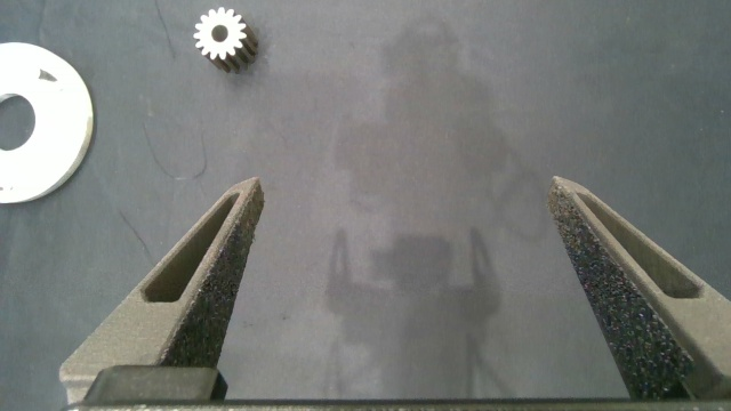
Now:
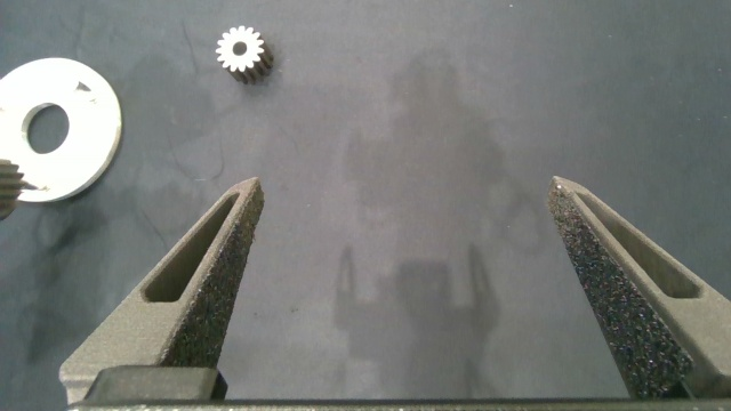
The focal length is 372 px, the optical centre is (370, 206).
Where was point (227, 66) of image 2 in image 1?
[207, 54]
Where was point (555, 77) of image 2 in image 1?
[567, 64]
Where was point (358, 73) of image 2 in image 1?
[351, 60]
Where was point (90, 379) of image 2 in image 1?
on the gripper
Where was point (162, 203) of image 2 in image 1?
[141, 204]
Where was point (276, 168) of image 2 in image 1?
[264, 165]
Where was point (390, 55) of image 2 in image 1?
[386, 40]
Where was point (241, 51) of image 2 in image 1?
[221, 37]
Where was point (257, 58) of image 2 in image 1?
[239, 45]
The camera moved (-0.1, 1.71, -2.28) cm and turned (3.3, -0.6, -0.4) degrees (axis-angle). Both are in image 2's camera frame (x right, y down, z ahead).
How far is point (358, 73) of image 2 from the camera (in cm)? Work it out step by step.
In image 1: (351, 60)
Lens distortion: small
Corrected for the turn = (351, 60) rotated by (-3.3, 0.6, 0.4) degrees = (356, 84)
Disparity in y = 84 − 73 = 11 px
Pixels from centre = 84 − 206 = -122 px
Depth = (focal length × move down − pixels from centre × move ahead) ÷ disparity = (372 × 1.71 − (-122) × (-2.28)) ÷ 11 = (636.12 − 278.16) ÷ 11 = 357.96 ÷ 11 = 32.5 cm
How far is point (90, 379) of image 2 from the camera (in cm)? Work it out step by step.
In image 1: it moves with the camera, so can't triangulate
Depth by eye ≈ 6.4 cm
